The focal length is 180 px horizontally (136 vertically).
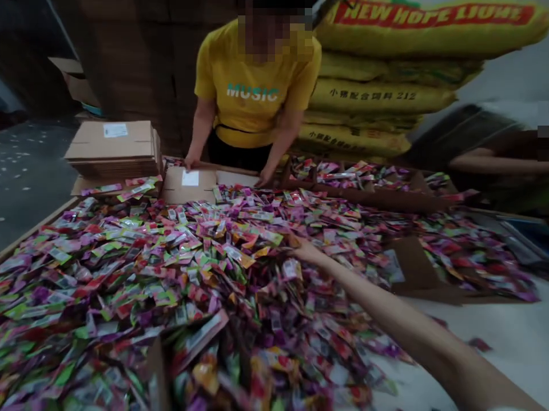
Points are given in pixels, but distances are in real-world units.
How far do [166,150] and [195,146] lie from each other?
112.3 centimetres

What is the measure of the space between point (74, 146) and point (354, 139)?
5.488ft

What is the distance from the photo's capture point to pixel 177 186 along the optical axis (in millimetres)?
729

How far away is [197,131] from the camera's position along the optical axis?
2.409ft

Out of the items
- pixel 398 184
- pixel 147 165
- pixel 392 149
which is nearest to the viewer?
pixel 147 165

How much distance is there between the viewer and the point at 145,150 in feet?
1.589

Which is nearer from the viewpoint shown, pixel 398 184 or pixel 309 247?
pixel 309 247

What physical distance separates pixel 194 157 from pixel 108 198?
43.5 cm

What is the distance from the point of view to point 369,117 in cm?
142.7

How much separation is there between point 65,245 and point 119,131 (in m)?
0.515

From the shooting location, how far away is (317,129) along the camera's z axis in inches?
55.12

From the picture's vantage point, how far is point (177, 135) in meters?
1.459

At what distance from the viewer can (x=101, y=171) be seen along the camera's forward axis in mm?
434

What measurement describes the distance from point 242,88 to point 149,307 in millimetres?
883

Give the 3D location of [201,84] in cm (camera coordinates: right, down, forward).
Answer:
(-26.0, -58.3, 59.9)

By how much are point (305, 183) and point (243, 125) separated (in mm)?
409

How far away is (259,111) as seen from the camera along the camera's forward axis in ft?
2.201

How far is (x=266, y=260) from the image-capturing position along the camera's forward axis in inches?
19.21

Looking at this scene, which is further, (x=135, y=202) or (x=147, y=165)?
(x=135, y=202)

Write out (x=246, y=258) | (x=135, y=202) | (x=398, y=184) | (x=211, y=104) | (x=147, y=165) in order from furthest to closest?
(x=398, y=184)
(x=211, y=104)
(x=135, y=202)
(x=147, y=165)
(x=246, y=258)

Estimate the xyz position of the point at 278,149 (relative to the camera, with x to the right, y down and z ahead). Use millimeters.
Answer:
(9, -309, 769)

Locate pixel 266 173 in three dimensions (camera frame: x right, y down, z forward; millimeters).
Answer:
(-37, -185, 793)
